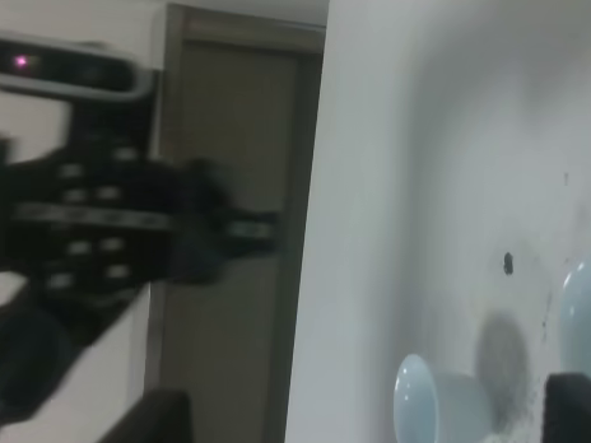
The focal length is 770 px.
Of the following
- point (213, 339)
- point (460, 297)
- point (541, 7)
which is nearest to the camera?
point (541, 7)

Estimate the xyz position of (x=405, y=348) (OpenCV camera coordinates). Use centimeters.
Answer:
(7.3, 8.4, 51.2)

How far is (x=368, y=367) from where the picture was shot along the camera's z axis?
577mm

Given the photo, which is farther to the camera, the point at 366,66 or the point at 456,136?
the point at 366,66

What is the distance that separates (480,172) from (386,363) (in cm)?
17.8

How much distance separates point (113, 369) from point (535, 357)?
2.600ft

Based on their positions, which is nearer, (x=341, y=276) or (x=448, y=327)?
(x=448, y=327)

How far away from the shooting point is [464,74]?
1.488 feet

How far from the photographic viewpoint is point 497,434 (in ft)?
1.283

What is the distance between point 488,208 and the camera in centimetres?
41.4

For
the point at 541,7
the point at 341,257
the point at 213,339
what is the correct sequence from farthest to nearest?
the point at 213,339
the point at 341,257
the point at 541,7

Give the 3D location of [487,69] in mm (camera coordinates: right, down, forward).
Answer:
(106, -84, 426)

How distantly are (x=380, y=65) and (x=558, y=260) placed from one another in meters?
0.288

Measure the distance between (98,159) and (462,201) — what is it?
0.687ft

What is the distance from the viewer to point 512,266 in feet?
1.263

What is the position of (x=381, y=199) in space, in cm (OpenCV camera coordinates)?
(6.4, -1.7, 57.3)

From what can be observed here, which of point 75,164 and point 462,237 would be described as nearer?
point 75,164

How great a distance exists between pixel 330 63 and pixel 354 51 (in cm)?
7.4

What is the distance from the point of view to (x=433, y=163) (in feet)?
1.592

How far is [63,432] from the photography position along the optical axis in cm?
105.0

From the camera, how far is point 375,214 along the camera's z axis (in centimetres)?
58.5

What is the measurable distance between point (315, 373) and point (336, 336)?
2.79 inches

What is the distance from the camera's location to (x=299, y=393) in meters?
0.758
